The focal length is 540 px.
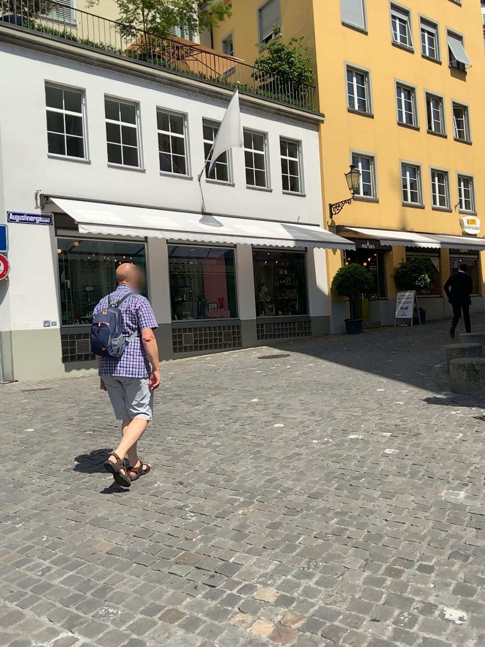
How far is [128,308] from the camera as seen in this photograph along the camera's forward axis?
13.0 ft

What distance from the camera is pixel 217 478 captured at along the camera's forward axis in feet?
13.0

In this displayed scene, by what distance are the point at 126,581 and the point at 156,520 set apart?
2.31 ft

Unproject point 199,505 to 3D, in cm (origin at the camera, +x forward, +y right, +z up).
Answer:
(351, -29, -120)

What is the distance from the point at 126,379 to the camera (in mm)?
4047

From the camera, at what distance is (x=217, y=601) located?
2.41 meters

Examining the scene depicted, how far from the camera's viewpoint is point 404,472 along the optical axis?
3.88 meters

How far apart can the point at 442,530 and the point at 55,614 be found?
202 cm

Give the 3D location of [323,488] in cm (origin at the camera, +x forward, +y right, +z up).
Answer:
(365, 54, -113)

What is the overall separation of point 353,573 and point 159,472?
2.02 m

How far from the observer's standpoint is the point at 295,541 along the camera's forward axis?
293 cm

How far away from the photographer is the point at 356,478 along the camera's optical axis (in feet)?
12.5

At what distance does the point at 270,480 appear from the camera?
12.6 ft

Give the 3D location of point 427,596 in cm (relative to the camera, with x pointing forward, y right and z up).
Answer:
(236, 80, -120)

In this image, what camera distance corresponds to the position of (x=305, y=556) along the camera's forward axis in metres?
2.76
